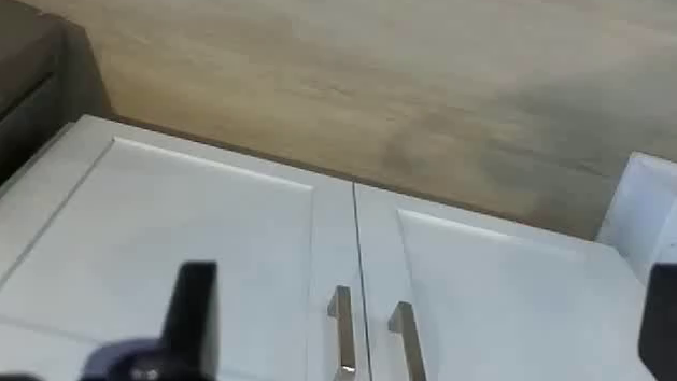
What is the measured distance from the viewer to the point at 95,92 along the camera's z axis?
1.070 meters

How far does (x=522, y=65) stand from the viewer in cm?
107.4

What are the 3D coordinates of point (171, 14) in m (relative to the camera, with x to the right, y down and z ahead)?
(-0.221, -0.233, 1.033)

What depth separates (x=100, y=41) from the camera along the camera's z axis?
1042 mm

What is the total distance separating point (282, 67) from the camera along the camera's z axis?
106.7 cm

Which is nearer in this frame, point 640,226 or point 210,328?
point 210,328

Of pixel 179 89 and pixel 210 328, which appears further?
pixel 179 89

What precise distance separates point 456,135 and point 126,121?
0.460 meters

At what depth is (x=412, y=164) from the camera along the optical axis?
1.125 metres

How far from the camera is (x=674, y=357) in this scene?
0.152 metres

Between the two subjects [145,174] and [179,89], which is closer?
[145,174]

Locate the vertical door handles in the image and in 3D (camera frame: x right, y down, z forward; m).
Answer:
[341, 348], at (0.002, 0.136, 0.678)

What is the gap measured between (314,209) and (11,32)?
1.334ft

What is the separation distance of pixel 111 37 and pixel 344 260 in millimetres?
460

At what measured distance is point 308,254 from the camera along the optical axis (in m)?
0.842

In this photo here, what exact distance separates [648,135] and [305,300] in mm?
605

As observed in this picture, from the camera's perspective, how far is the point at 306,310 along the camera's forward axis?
74.4 centimetres

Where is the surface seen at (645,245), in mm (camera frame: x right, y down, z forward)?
(392, 72, 1047)
